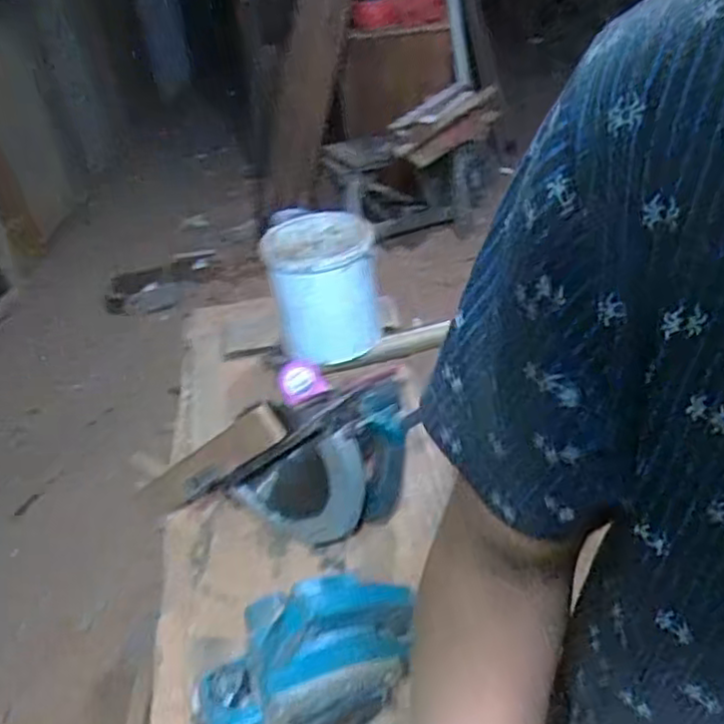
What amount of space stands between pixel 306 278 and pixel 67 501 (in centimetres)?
159.7

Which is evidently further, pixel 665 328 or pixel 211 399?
pixel 211 399

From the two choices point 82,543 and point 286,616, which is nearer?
point 286,616

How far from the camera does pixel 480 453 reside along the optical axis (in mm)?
344

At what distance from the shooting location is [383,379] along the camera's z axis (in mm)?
1133

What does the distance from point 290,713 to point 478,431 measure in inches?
19.16

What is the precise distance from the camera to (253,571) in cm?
88.9

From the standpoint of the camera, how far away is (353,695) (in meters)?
0.71

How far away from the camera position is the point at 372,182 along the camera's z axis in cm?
290.3

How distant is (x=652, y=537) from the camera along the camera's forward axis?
10.17 inches

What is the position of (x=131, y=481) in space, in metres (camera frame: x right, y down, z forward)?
(-0.714, 0.368, 2.106)

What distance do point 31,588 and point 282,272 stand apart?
165.2 cm

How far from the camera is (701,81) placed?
0.20 metres

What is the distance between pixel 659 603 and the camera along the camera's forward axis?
267 millimetres

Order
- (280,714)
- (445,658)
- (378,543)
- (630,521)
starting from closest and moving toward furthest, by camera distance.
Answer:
(630,521) < (445,658) < (280,714) < (378,543)

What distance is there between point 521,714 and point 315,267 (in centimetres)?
74.7

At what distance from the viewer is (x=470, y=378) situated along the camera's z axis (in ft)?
1.12

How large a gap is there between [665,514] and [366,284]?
0.87 meters

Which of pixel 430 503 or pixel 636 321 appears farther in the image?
pixel 430 503

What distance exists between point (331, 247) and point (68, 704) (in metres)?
1.47

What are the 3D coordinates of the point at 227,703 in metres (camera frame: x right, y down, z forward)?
(-0.137, 0.348, 0.699)

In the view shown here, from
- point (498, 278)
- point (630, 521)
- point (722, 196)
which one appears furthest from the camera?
point (498, 278)

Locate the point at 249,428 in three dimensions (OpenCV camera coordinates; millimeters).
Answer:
(-135, 79, 820)
